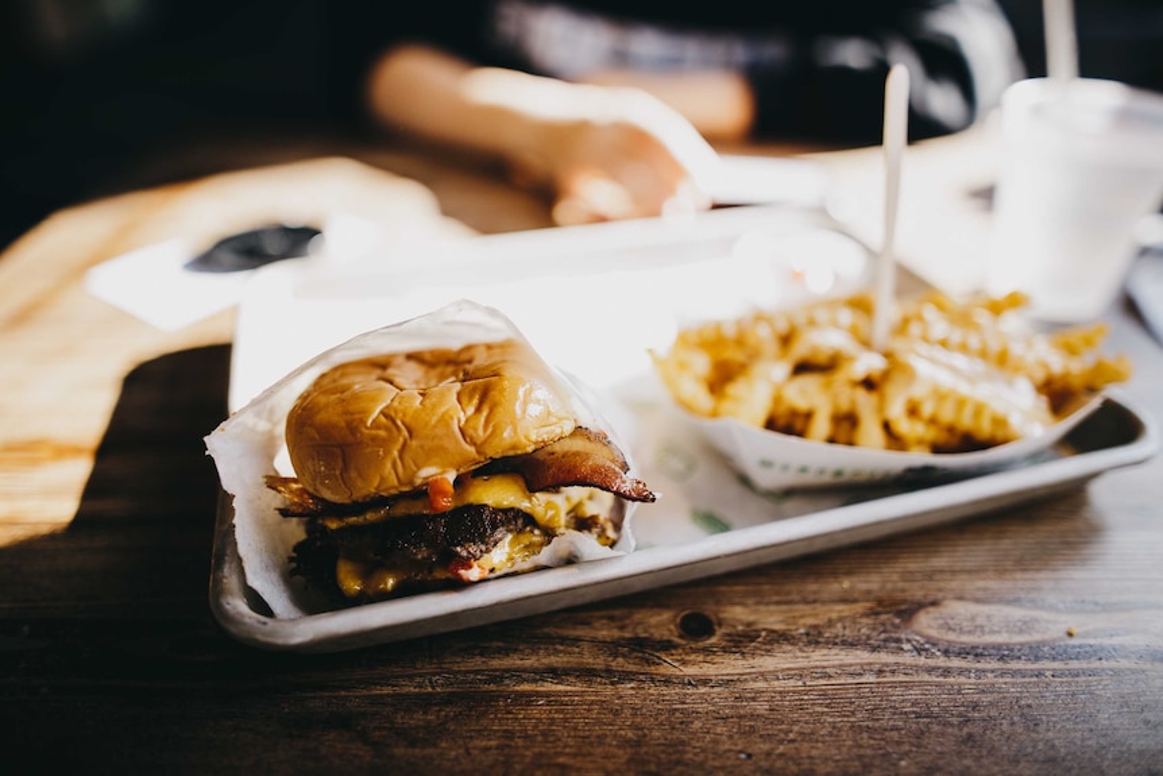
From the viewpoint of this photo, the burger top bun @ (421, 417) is 0.307 m away.
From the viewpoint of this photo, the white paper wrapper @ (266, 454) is 0.334 m away.
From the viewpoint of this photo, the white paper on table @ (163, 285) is 0.534 m away.
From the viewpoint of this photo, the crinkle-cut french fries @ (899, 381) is 0.372 m away.
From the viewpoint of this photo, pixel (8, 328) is 0.493 m away.
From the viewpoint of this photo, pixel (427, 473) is 0.304 m away.
